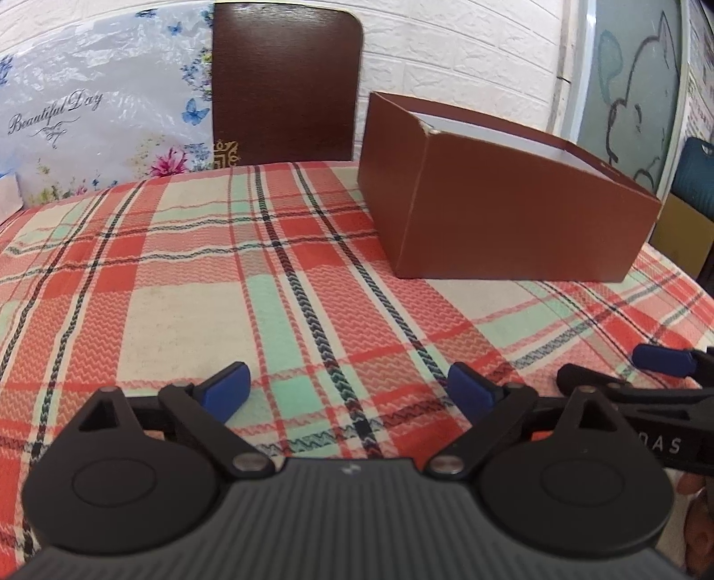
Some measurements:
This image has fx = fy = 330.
<question>Where along the depth axis is the flowery plastic sheet at x=89, y=111, counting from the camera?</question>
<answer>Approximately 0.302 m.</answer>
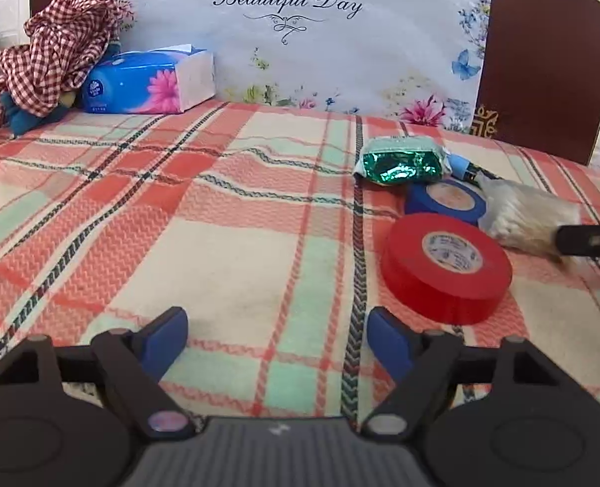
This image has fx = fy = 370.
<question>Where along the depth axis is the checked cloth at x=53, y=46, counting from the camera?</question>
<answer>Approximately 0.287 m.</answer>
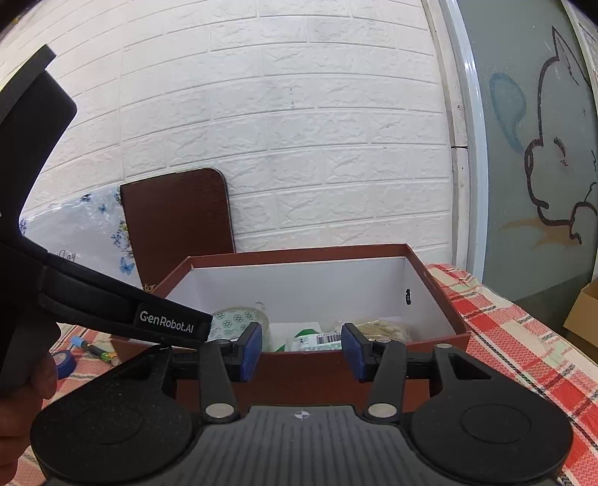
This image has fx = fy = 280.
<question>Where along the depth axis is the spot at x=445, y=318, counting from the camera?</question>
<answer>Approximately 0.210 m.</answer>
